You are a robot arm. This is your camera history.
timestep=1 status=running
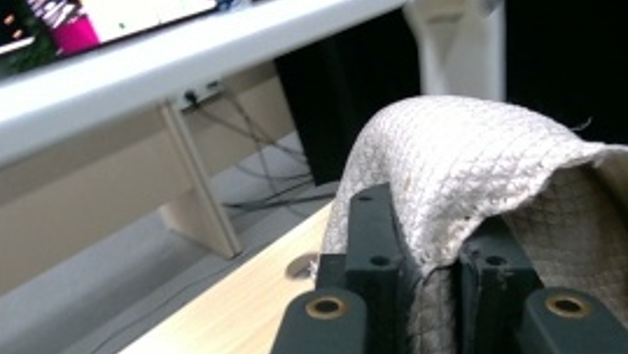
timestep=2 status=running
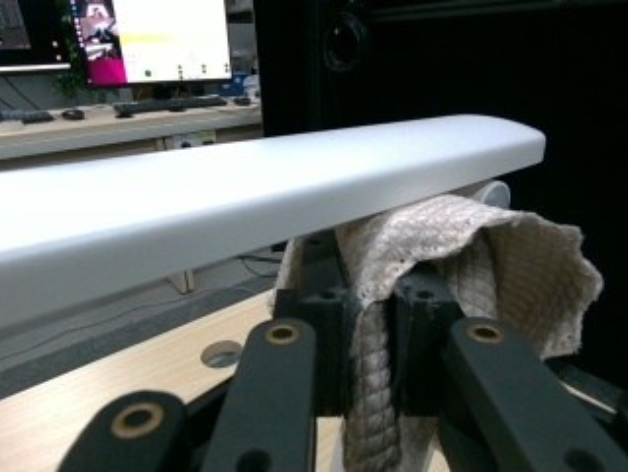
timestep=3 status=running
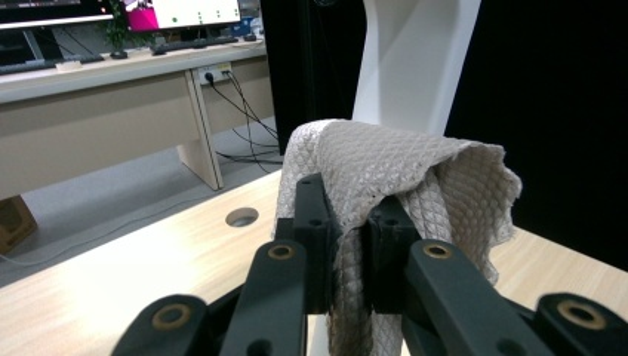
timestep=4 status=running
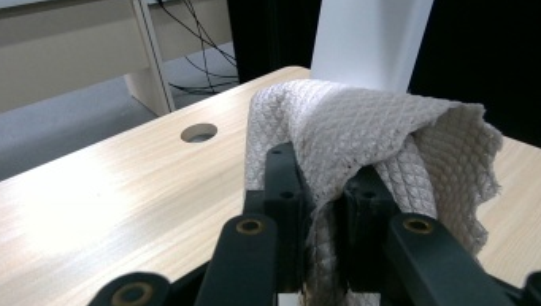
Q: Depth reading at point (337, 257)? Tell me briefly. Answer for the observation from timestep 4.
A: Somewhere near 8.1 cm.
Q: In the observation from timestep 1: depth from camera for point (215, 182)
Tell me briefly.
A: About 262.8 cm.
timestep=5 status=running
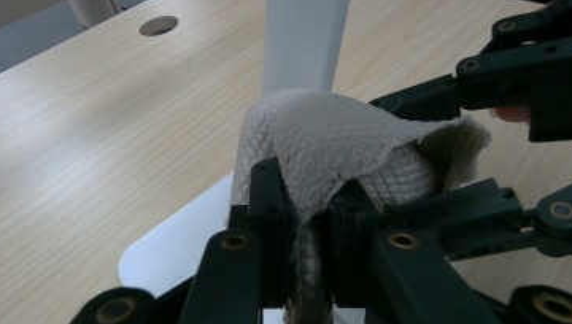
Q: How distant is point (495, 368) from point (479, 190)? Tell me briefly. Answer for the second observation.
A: Somewhere around 4.3 cm.
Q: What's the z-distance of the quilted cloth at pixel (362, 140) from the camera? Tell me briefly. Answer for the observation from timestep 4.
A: Maybe 8.6 cm.
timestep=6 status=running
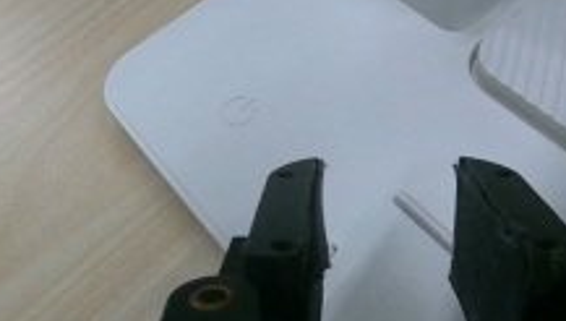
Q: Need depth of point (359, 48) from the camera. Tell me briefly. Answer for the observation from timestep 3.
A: 131.2 cm from the camera.
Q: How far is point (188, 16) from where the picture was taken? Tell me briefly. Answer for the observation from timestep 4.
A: 163.3 cm from the camera.
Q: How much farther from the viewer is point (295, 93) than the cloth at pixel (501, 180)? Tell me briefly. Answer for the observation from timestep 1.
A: 159.9 cm.
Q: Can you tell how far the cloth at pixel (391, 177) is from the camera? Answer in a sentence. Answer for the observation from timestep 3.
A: The depth is 8.6 cm.
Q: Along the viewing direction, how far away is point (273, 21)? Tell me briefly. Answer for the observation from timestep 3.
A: Roughly 136.8 cm.
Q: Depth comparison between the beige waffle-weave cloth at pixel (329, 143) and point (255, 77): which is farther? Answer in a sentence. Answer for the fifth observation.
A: Point (255, 77) is the farther one.
